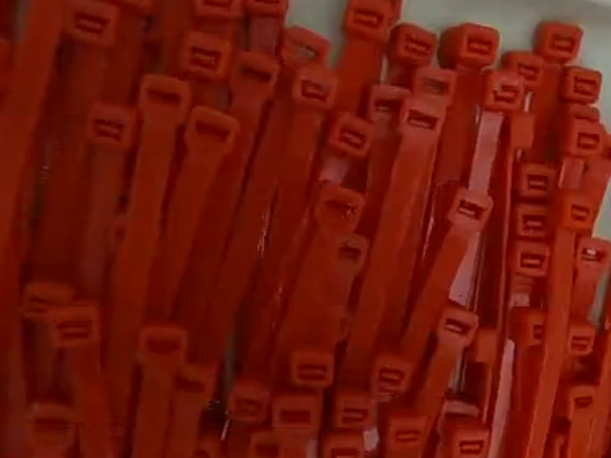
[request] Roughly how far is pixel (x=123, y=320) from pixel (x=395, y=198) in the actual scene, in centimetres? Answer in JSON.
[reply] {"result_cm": 6.1}
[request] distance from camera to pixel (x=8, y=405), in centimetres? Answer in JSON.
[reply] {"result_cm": 12.7}
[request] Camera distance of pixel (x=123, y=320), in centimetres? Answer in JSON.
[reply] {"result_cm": 12.8}
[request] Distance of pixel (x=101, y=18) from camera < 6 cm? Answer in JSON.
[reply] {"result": false}
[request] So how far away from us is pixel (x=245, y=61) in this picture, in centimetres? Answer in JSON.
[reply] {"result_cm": 13.0}
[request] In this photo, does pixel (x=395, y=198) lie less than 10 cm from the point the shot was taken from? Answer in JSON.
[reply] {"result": false}
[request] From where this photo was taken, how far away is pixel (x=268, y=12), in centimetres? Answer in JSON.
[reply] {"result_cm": 13.0}
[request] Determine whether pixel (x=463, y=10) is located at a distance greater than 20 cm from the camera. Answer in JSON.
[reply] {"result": false}
